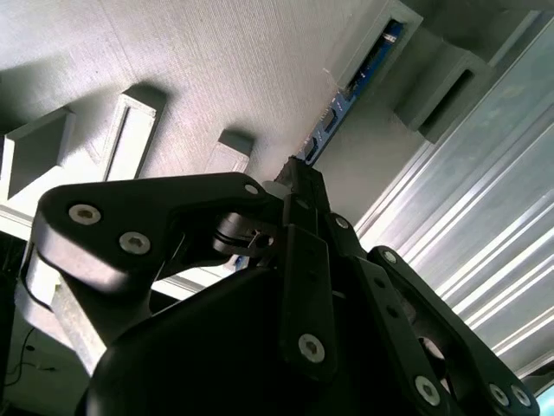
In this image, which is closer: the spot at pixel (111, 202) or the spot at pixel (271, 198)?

Checking the spot at pixel (111, 202) against the spot at pixel (271, 198), the one with less depth is the spot at pixel (111, 202).

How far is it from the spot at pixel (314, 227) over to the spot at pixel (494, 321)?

The segment joining the spot at pixel (314, 227) and the spot at pixel (494, 321) has a length of 213mm.

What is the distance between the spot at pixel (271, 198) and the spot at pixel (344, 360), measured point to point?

The distance separating the spot at pixel (271, 198) and the spot at pixel (344, 360) is roughly 65mm.

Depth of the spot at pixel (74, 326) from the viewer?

From the lens, the spot at pixel (74, 326) is about 71mm away.

